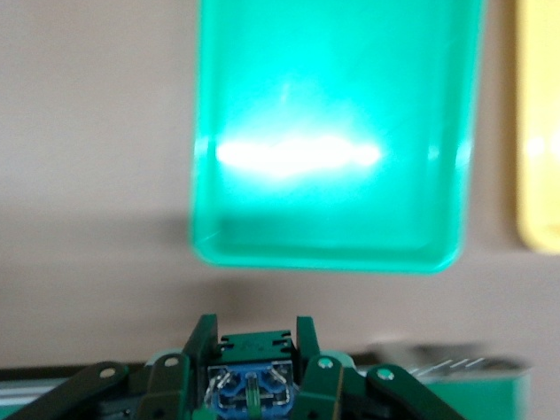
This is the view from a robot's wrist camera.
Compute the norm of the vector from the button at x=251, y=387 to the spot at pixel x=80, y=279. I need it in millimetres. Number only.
274
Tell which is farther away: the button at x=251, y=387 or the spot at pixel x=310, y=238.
spot at pixel x=310, y=238
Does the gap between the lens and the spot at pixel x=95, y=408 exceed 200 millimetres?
No.
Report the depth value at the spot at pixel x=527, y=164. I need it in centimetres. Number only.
32.7
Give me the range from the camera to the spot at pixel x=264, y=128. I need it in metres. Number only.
0.327
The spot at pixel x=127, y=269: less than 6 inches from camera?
No.
